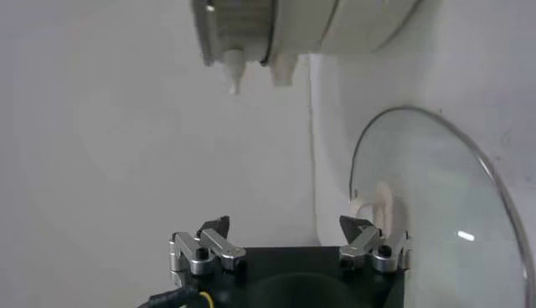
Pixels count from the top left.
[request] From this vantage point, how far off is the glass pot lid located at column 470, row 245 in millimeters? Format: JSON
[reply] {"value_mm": 243}
